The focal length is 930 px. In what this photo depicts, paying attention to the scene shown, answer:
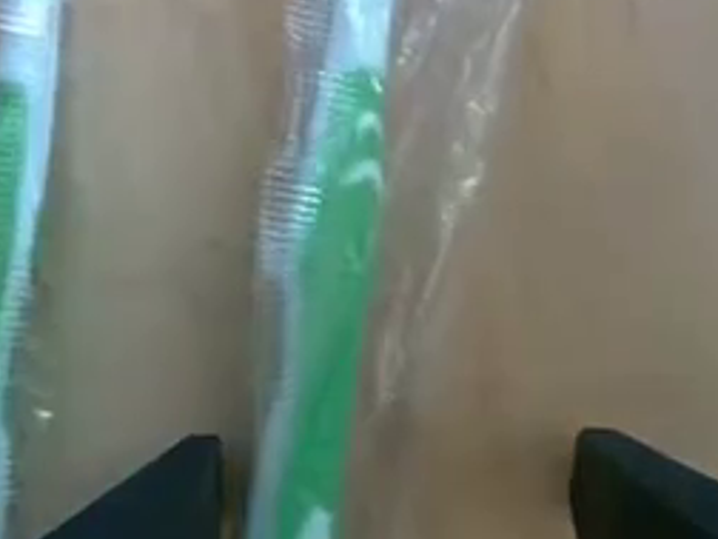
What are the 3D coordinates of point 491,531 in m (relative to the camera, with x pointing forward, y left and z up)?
(0.106, -0.015, -0.030)

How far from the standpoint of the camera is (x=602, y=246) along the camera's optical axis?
109 millimetres

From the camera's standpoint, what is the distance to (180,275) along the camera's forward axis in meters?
0.107

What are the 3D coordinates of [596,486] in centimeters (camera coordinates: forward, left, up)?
(10.0, -2.6, -2.3)

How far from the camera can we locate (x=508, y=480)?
0.349 ft

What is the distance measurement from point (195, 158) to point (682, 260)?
5.8cm

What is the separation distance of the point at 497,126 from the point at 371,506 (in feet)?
0.151

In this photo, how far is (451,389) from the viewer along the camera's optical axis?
0.107 metres

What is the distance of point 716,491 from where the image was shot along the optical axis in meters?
0.088

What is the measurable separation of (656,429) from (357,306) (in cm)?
3.8

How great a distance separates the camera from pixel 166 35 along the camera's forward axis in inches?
4.31

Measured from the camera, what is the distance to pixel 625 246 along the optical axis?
0.109 m

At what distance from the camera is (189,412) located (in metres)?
0.106

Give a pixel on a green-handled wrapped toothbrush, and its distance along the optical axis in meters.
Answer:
[331,360], 0.101 meters

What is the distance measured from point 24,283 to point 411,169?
46mm
